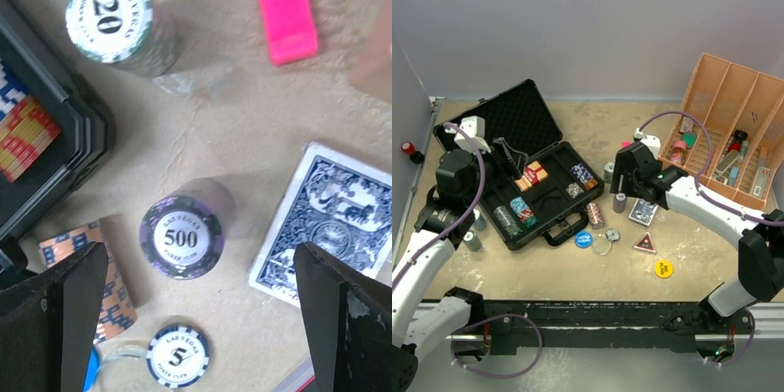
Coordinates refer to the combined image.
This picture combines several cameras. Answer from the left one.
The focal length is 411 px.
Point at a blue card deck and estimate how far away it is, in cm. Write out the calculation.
Position in the image: (335, 222)
Endpoints: (277, 209), (385, 259)
Apparent size = sqrt((385 - 277)**2 + (259 - 209)**2) = 119 px
Real size ~ 6.5 cm
Depth = focal length * real size / apparent size = 411 * 6.5 / 119 = 22.4 cm
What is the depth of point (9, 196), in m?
0.22
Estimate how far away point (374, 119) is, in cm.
22.9
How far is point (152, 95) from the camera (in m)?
0.25
